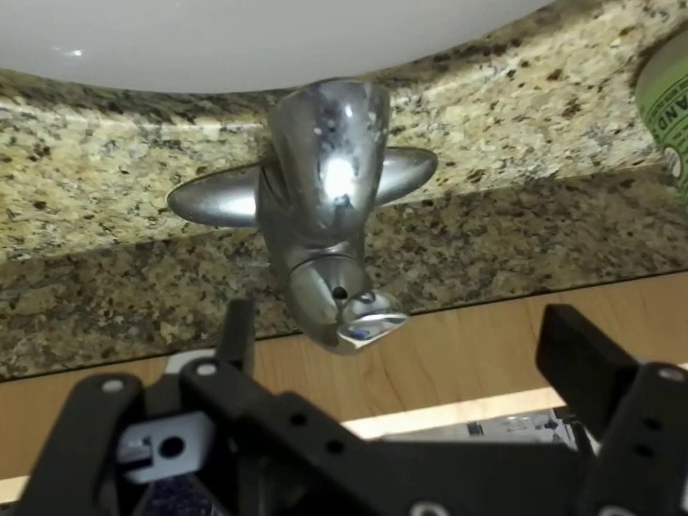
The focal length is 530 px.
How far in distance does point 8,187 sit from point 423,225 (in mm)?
249

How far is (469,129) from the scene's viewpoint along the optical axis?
30.3cm

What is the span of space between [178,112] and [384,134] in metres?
0.121

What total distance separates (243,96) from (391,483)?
0.730 ft

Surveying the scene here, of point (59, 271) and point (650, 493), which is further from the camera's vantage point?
point (59, 271)

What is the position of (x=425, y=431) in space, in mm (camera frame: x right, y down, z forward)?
(49, 106, 325)

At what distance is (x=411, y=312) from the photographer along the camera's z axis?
0.335m

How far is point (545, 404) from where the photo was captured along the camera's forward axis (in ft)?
1.077

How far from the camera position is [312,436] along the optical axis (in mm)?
87

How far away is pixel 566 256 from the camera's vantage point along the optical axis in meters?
0.356

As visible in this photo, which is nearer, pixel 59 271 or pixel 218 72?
pixel 218 72

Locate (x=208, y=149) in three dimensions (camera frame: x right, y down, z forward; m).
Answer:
(-0.071, -0.057, 0.270)

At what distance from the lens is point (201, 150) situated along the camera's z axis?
0.268 metres

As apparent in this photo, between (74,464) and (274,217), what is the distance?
19.9 centimetres

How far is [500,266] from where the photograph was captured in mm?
351

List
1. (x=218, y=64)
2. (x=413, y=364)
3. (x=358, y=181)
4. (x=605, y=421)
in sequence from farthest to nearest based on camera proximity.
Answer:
(x=413, y=364) > (x=218, y=64) > (x=358, y=181) > (x=605, y=421)

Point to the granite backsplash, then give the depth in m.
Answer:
[60, 309], 0.324 m

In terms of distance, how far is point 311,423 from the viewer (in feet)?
0.296

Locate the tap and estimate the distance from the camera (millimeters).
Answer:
(333, 164), 175 millimeters
